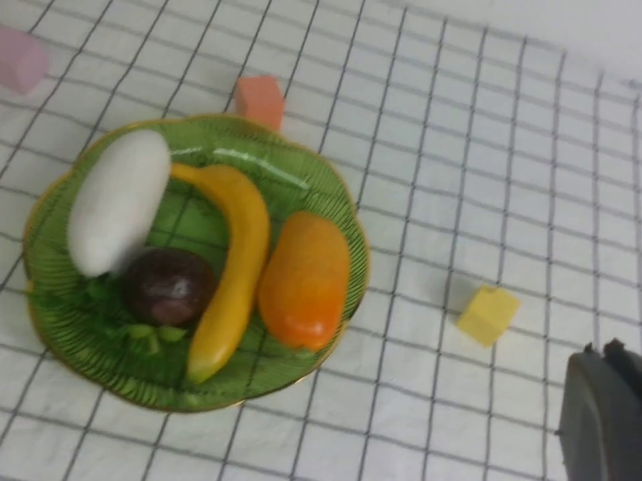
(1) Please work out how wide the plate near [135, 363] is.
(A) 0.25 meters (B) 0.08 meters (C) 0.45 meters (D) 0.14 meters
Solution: A
